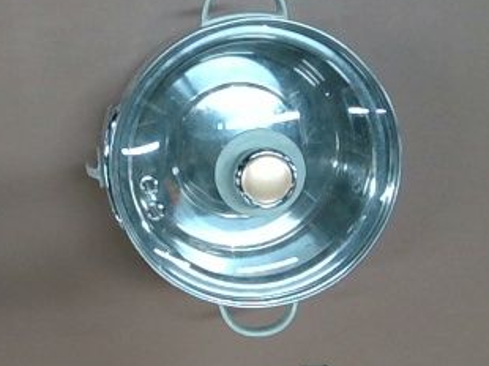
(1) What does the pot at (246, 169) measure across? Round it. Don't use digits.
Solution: twenty-five centimetres
